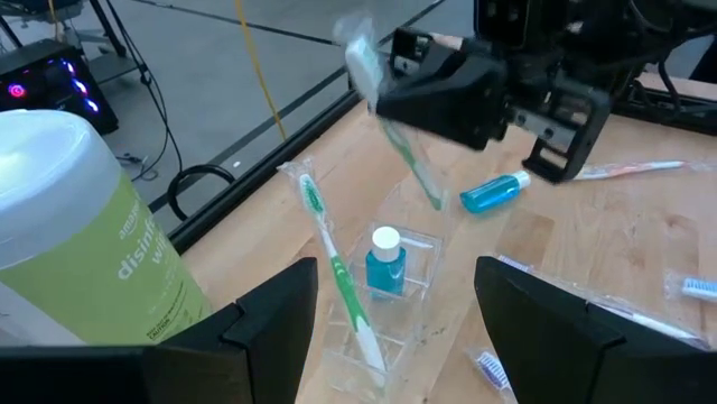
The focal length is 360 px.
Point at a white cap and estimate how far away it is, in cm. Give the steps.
Pixel: (387, 237)
Endpoints: (386, 227), (386, 262)
Span in pixels = 262 - 227 = 35 px
Real span: about 3.0 cm
Distance from the camera = focal length * real span / span in pixels = 360 * 3.0 / 35 = 30.9 cm
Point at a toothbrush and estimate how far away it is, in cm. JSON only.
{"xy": [372, 69], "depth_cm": 20.7}
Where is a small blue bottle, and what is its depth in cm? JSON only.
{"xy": [501, 189], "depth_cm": 43.3}
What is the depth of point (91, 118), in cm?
208.7
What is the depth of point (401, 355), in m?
0.319
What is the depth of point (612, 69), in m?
0.300
